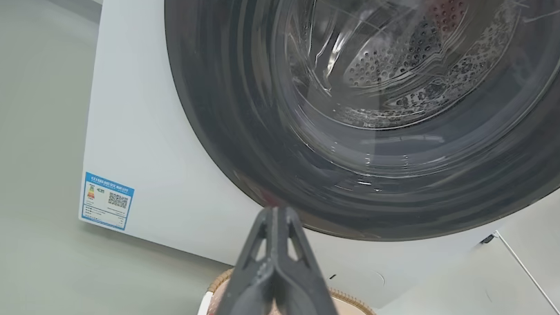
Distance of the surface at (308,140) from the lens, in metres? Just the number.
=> 0.43
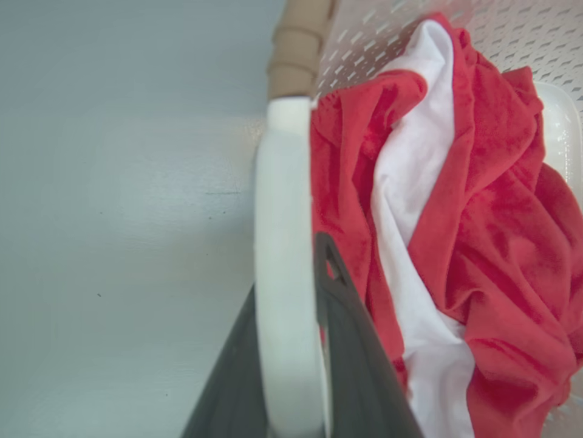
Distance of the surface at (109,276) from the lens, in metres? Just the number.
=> 0.18
